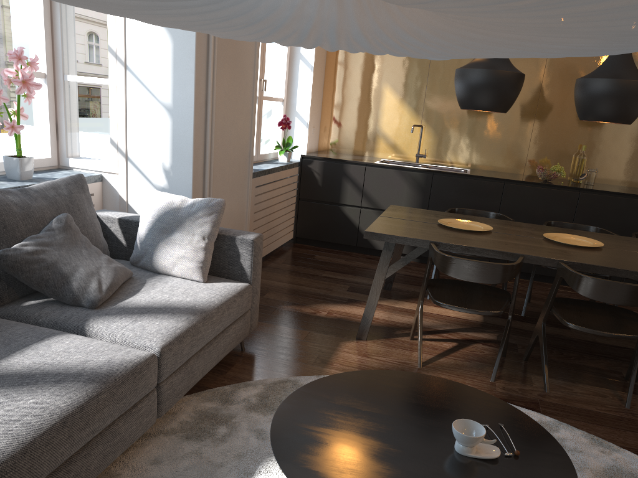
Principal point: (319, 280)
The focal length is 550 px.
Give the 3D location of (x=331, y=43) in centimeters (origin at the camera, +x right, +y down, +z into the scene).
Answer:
(2, -40, 92)

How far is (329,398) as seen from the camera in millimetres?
1742

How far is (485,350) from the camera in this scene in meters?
3.43

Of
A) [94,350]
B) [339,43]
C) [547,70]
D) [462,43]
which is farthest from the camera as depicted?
[547,70]

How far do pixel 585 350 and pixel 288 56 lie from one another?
370 cm

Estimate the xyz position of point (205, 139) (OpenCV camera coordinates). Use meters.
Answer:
(-0.70, -0.87, 3.41)

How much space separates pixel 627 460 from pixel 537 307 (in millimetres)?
2068

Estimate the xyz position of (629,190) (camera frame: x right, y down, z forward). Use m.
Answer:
(2.79, -0.81, 4.94)

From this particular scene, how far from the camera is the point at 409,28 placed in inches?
31.0

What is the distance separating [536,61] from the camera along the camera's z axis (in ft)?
17.0

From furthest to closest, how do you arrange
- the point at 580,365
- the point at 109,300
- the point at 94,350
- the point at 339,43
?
the point at 580,365 > the point at 109,300 > the point at 94,350 > the point at 339,43

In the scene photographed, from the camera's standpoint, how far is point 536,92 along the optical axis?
17.2 ft

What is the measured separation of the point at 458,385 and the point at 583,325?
51.8 inches

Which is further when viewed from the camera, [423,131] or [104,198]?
[423,131]

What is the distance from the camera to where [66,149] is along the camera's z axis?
11.5ft

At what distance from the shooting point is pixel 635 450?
2487 millimetres

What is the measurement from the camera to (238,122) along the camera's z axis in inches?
152

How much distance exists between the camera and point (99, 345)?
2.05 metres

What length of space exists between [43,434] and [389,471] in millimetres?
968

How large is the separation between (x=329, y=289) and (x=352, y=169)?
1.48 m

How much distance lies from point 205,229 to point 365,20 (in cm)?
215

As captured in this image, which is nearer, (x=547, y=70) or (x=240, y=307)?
(x=240, y=307)

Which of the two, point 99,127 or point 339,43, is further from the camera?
point 99,127
